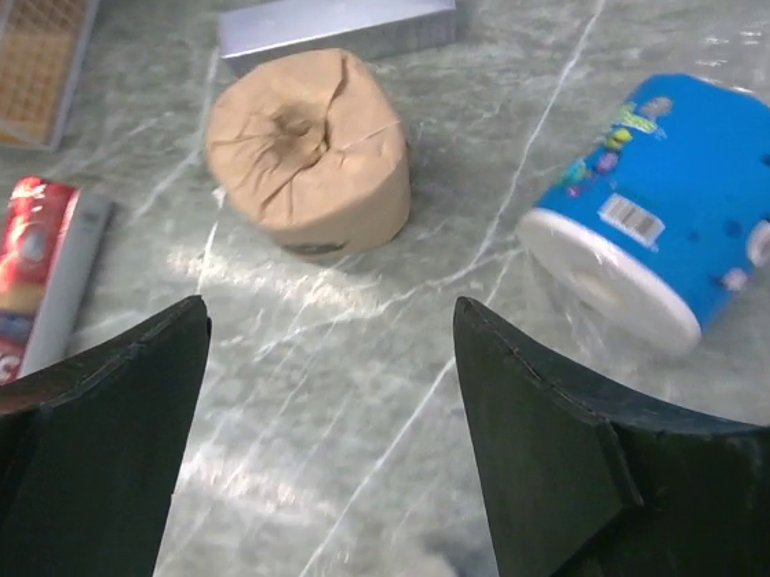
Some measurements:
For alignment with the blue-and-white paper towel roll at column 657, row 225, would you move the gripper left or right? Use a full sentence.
To grasp the blue-and-white paper towel roll at column 657, row 225, the jaws have to slide right.
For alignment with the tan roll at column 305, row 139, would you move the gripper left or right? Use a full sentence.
To grasp the tan roll at column 305, row 139, the jaws have to slide left.
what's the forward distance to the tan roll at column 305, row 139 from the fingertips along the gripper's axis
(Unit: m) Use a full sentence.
The axial distance from the jaws to the tan roll at column 305, row 139 is 0.150 m.
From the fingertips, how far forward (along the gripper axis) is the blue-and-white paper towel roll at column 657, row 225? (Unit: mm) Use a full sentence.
In the pointing direction, the distance still to close between the jaws and the blue-and-white paper towel roll at column 657, row 225 is 88 mm.
